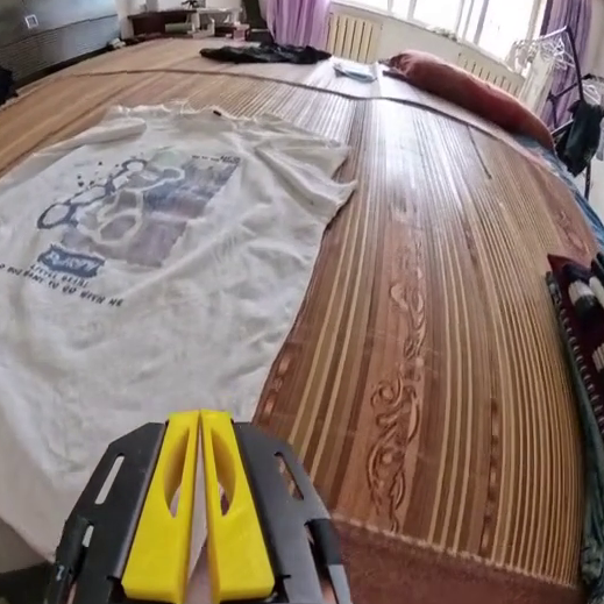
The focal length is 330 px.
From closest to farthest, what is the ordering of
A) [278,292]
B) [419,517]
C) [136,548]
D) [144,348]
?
1. [136,548]
2. [419,517]
3. [144,348]
4. [278,292]

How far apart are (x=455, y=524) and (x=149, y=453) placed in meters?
0.255

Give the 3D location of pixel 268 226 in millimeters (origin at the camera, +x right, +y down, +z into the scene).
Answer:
(-43, -104, 452)

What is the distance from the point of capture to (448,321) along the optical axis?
360mm

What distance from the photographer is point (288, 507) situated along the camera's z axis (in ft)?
0.228

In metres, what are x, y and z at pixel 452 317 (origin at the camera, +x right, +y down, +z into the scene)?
(0.171, 0.011, 0.367)

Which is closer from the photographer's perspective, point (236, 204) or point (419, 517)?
point (419, 517)

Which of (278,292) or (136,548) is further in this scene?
(278,292)

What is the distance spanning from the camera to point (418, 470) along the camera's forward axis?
0.242 meters

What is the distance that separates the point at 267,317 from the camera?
0.349 metres

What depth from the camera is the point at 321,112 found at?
0.822 m

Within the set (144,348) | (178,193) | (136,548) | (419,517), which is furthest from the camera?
(178,193)

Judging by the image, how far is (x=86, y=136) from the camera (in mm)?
573

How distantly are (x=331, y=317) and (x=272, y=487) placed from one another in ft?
0.921

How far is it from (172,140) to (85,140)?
19.8 cm

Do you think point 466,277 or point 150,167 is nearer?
point 466,277

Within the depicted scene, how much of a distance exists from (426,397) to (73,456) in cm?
32.0

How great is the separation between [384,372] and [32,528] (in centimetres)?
34.8

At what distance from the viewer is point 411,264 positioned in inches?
16.46

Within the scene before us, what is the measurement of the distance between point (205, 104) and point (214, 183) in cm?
41.9

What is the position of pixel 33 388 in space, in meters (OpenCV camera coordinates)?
(-0.255, 0.074, 0.234)

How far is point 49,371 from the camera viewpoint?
250mm

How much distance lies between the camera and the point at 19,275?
1.044ft
